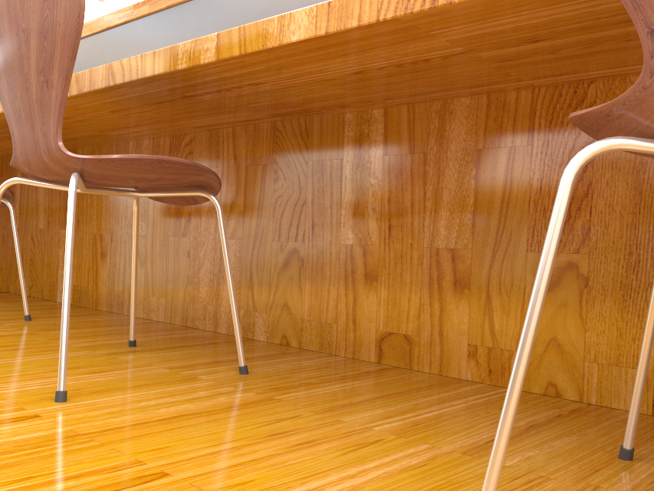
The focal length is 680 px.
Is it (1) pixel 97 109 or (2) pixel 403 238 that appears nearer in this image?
(2) pixel 403 238

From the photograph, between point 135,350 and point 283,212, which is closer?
point 135,350

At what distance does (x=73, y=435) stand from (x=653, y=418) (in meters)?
0.87

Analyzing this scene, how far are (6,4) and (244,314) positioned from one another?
0.91 metres

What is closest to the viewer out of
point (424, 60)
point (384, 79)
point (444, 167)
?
point (424, 60)

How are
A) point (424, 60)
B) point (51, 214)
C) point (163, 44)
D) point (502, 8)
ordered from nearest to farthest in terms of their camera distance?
point (502, 8) < point (424, 60) < point (163, 44) < point (51, 214)

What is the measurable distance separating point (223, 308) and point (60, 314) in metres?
0.63

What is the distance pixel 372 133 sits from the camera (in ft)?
4.94

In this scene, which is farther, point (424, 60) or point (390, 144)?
point (390, 144)

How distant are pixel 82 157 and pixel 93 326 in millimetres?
899

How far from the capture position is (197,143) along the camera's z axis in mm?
1959

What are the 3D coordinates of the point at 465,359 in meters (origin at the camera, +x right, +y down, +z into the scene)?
(0.27, 0.22, 1.32)

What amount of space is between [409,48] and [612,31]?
288mm

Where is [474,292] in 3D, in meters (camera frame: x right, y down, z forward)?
(0.29, 0.09, 1.32)

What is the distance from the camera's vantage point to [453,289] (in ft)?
4.42

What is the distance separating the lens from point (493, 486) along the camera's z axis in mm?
582

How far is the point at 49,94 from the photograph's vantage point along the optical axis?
3.79 ft

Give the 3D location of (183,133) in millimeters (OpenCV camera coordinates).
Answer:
(-412, -323, 1981)

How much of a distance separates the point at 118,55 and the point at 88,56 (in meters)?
0.21

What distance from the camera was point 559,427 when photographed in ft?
3.25

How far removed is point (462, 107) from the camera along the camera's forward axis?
1.34 metres

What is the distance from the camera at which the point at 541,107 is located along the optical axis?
4.03 ft

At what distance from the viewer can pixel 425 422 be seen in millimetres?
998
